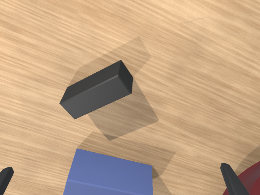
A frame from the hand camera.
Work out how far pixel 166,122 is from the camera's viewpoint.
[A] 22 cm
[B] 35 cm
[A]
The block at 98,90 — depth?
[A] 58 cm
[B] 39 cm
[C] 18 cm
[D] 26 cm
[C]
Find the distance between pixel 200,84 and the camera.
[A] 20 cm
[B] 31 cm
[A]
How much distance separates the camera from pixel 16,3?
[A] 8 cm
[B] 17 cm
[B]
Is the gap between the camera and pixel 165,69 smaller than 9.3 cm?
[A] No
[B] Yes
[A]
